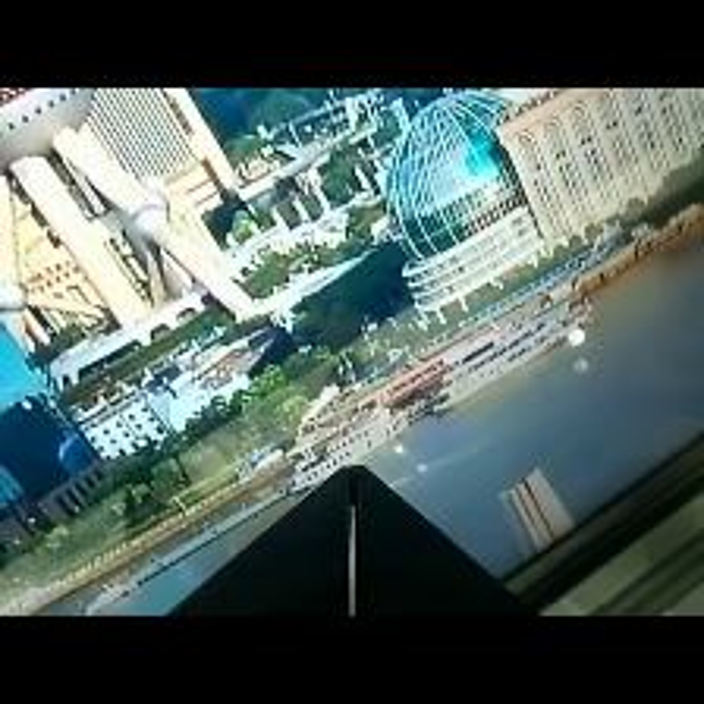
what is distance of pixel [168, 108] to the camera
I need it in millimetres. Number only. 303
From this vantage point, how far off is pixel [476, 513] (millimetres)? Number only. 398
Which is farther away in this picture, pixel [130, 177] or pixel [510, 548]? pixel [510, 548]
How far back from the lens is pixel [83, 143] (millimetres)? Number only. 296
